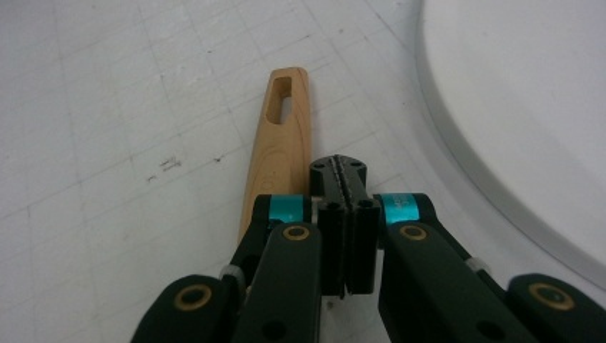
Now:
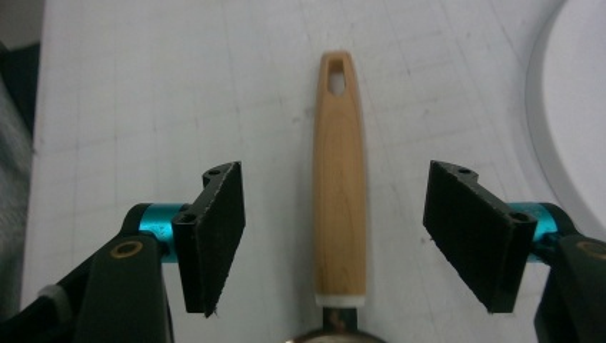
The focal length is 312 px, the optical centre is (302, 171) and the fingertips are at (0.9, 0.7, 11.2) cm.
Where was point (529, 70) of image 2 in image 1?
[417, 54]
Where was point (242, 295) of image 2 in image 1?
out of view
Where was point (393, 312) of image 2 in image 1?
out of view
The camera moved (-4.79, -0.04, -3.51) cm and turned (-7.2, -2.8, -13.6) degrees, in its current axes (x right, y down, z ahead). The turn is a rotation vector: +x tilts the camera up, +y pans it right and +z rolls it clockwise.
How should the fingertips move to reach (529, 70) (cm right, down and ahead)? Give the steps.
In image 1: (417, 54)
Lens distortion: small
Without the rotation = (417, 54) rotated by (7.2, 2.8, 13.6) degrees = (472, 39)
Parallax in x = 472 - 529 = -57 px
Pixels from centre = 472 - 302 = 170 px
Depth = (focal length * move right - pixels from centre * move ahead) / parallax = (312 * (-4.79) - 170 * (-3.51)) / (-57) = (-1494.48 - (-596.7)) / (-57) = -897.78 / (-57) = 15.8 cm
Right of the camera: about 11.7 cm
Down from the camera: about -5.1 cm
Offset = (right, down, depth) - fingertips = (11.7, -5.1, 15.8) - (0.9, 0.7, 11.2) = (10.8, -5.8, 4.6) cm
Is that point where the fingertips would close? no
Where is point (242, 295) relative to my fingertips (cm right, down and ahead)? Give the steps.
In image 1: out of view, so can't triangulate
Depth by eye: about 14.0 cm
Right of the camera = (x - centre x) * depth / focal length = (242 - 302) * 14.0 / 312 = -2.7 cm
Down from the camera = (y - centre y) * depth / focal length = (295 - 171) * 14.0 / 312 = 5.6 cm
Offset = (right, down, depth) - fingertips = (-2.7, 5.6, 14.0) - (0.9, 0.7, 11.2) = (-3.6, 4.9, 2.8) cm
Is that point where the fingertips would close? no
